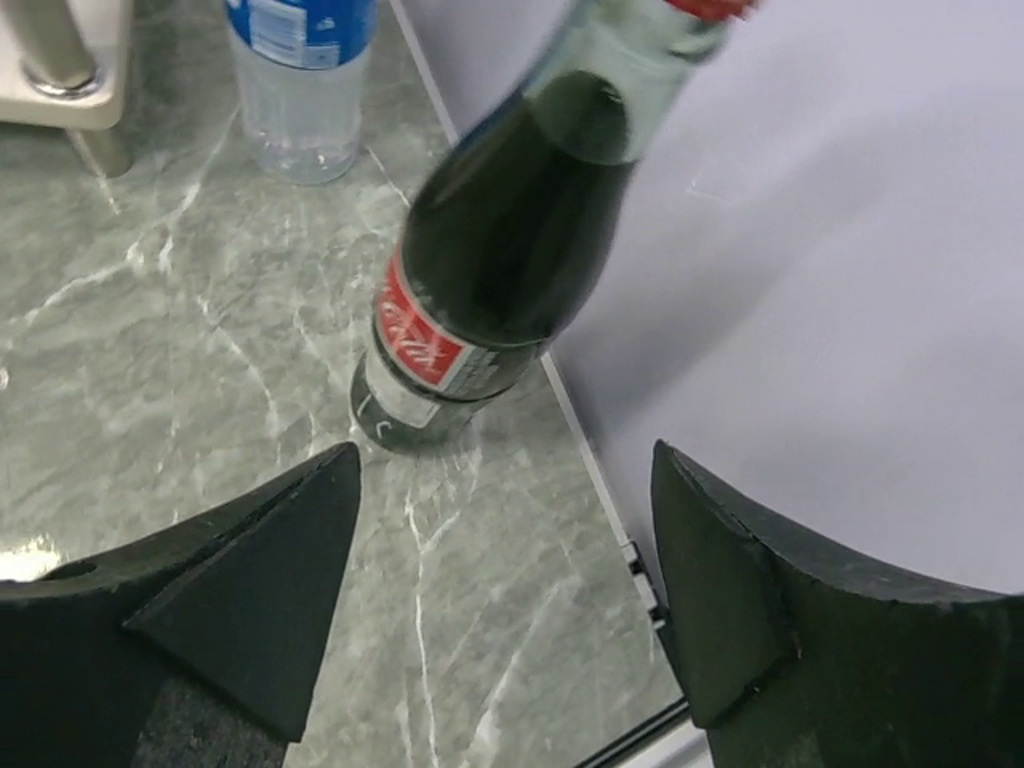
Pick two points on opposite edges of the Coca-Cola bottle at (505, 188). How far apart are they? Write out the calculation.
Real size: about 4.7 cm
Endpoints: (448, 157), (609, 246)
Size in the image = sqrt((609 - 448)^2 + (246 - 157)^2) = 184 px
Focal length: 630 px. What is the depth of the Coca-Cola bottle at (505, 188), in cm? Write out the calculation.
Distance from the camera = focal length * real size / size in the image = 630 * 4.7 / 184 = 16.1 cm
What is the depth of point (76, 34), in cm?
25.2
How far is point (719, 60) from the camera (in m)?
0.248
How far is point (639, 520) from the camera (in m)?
0.377
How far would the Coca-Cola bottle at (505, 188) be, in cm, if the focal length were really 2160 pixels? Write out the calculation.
Distance from the camera = focal length * real size / size in the image = 2160 * 4.7 / 184 = 55.2 cm
